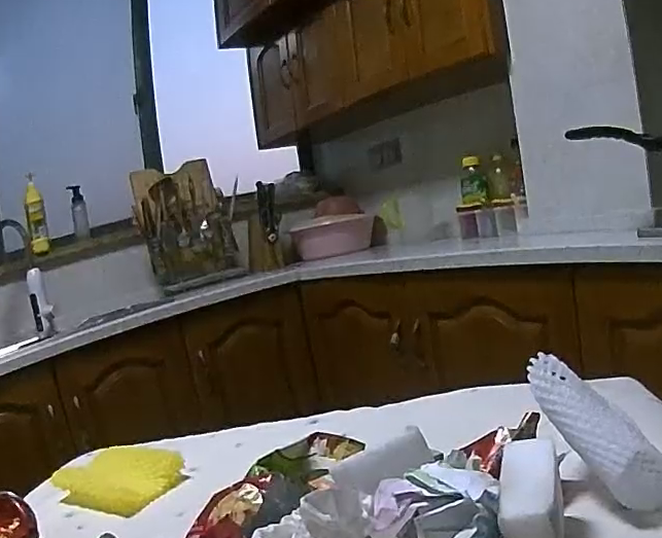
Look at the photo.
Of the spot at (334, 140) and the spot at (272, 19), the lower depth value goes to the spot at (272, 19).
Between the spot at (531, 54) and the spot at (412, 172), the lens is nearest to the spot at (531, 54).
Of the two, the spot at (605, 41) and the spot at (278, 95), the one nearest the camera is the spot at (605, 41).
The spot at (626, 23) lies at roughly one hundred sixteen centimetres from the camera.
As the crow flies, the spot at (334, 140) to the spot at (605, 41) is one hundred forty centimetres.
